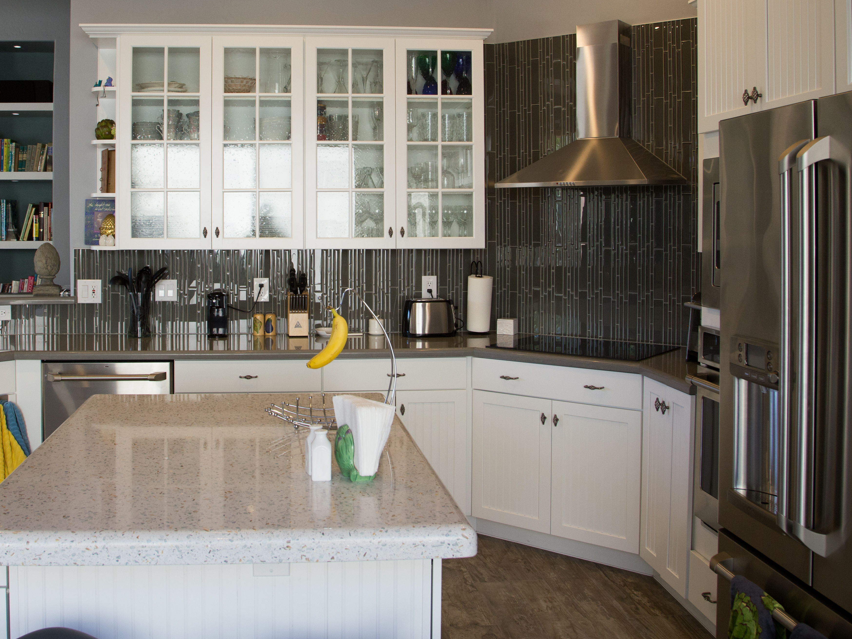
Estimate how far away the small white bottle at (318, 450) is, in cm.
170.3
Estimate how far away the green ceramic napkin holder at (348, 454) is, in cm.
171.6
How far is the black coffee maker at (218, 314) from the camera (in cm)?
391.6
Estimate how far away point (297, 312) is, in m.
3.91
